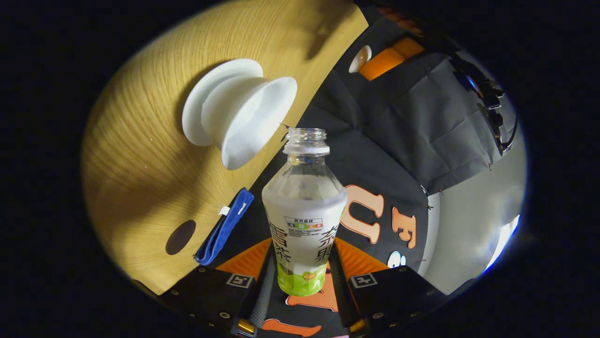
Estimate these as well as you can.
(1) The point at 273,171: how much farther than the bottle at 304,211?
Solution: About 59.4 centimeters.
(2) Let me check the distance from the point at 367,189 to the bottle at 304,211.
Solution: About 75.1 centimeters.
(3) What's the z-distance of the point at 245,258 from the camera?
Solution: About 9.5 centimeters.
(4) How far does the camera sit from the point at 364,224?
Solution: About 64.9 centimeters.
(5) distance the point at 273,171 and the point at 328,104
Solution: About 54.7 centimeters.
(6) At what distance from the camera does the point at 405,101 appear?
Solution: About 75.6 centimeters.
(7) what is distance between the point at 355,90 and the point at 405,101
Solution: About 39.0 centimeters.
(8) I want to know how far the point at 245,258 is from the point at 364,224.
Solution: About 69.0 centimeters.
